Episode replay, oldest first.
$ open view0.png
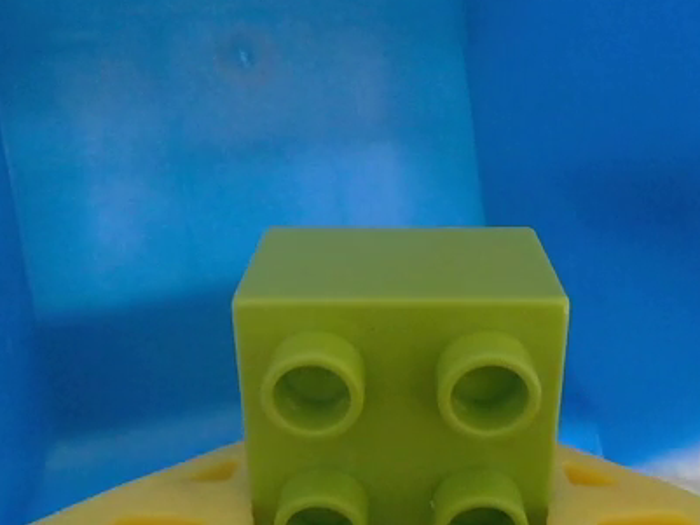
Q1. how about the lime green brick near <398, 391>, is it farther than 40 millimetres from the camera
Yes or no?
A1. yes

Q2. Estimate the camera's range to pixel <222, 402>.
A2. ~193 millimetres

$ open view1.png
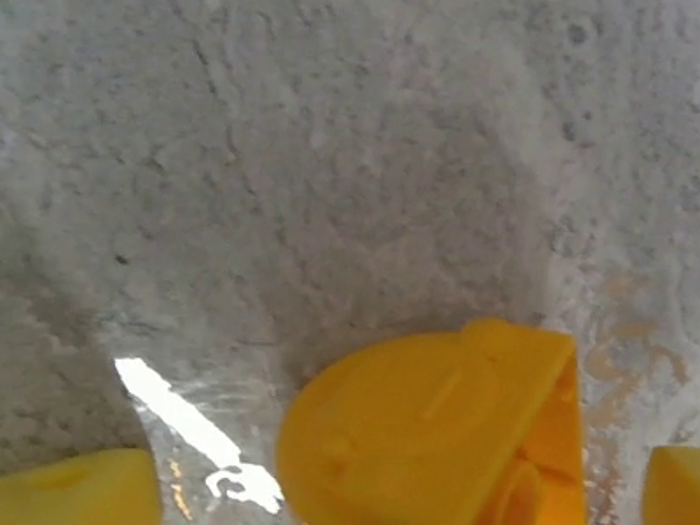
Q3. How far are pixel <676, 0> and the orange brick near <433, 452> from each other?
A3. ~62 millimetres

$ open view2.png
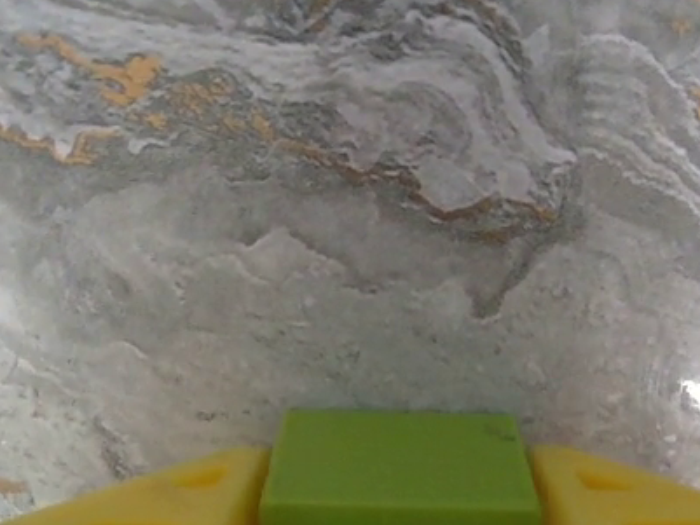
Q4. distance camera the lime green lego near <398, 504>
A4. ~75 millimetres

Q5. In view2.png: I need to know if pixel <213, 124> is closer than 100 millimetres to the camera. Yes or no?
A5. yes

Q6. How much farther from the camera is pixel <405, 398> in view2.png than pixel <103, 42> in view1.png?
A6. 23 millimetres

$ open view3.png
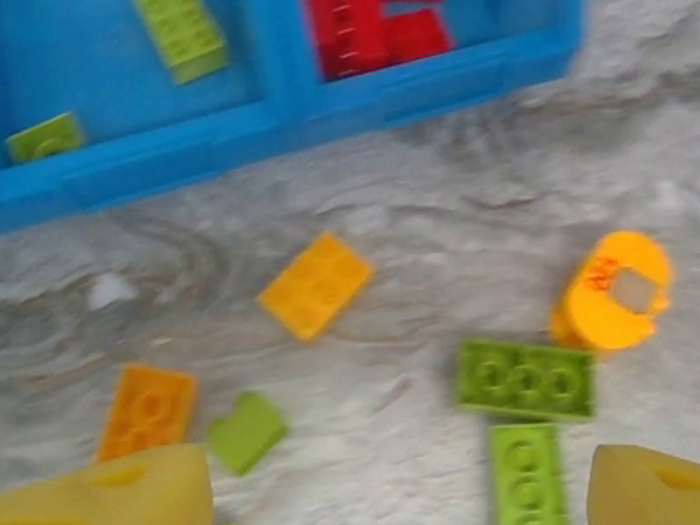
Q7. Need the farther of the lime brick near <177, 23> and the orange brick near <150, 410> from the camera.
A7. the lime brick

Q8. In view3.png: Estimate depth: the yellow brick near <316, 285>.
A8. ~329 millimetres

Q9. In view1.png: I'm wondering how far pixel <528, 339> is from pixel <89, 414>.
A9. ~56 millimetres

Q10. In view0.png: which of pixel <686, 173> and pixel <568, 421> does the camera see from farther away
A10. pixel <568, 421>

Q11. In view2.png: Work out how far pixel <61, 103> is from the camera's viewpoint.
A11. ~82 millimetres

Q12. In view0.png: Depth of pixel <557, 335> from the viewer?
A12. ~63 millimetres

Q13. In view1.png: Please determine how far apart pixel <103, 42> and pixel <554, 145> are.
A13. ~55 millimetres

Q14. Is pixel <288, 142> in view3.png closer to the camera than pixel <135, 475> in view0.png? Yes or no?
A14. no

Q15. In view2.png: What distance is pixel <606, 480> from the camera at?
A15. ~78 millimetres

